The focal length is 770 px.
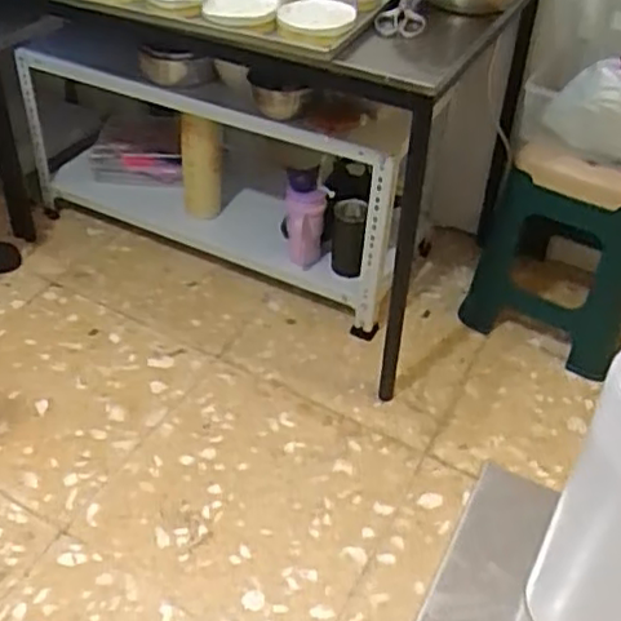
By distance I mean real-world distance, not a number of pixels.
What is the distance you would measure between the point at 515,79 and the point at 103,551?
132.5cm

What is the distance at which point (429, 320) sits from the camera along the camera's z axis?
6.103ft

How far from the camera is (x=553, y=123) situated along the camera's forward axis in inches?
61.66

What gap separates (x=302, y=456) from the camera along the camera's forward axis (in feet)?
5.101

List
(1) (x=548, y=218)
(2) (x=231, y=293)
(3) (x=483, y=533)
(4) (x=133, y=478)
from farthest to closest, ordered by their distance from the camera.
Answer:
(2) (x=231, y=293)
(1) (x=548, y=218)
(4) (x=133, y=478)
(3) (x=483, y=533)

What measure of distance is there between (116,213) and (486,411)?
3.448 feet

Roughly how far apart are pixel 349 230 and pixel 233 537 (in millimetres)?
713

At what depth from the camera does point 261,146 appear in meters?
1.677

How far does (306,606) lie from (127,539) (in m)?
0.339

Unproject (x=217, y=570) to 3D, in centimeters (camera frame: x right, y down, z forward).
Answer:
(-16.3, 44.1, 138.6)

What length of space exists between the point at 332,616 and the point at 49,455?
614 mm

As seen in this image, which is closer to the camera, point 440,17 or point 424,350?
point 440,17

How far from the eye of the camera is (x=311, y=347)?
5.810 ft

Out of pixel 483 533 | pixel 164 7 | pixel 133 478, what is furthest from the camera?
pixel 133 478

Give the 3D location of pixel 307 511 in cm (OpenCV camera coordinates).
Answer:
(-0.8, 36.6, 148.1)

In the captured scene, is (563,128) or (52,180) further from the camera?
(52,180)

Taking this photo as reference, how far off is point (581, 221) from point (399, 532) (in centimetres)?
72.4

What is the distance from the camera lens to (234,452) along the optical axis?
61.22 inches

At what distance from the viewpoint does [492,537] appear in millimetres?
639

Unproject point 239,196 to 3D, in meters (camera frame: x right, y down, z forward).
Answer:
(-0.180, -0.288, 1.925)

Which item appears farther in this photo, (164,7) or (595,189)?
(595,189)

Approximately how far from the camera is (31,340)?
5.777ft

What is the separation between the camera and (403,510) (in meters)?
1.488
